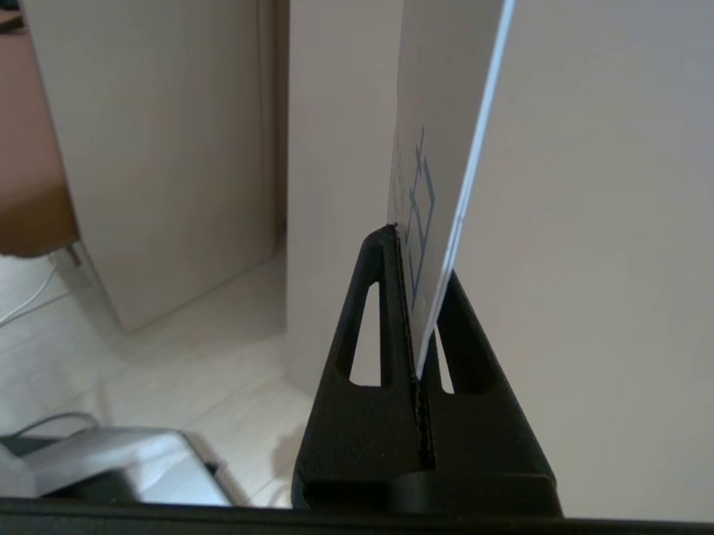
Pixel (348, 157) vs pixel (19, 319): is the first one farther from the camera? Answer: no
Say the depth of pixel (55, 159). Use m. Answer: 0.825
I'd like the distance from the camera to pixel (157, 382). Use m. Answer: 1.012
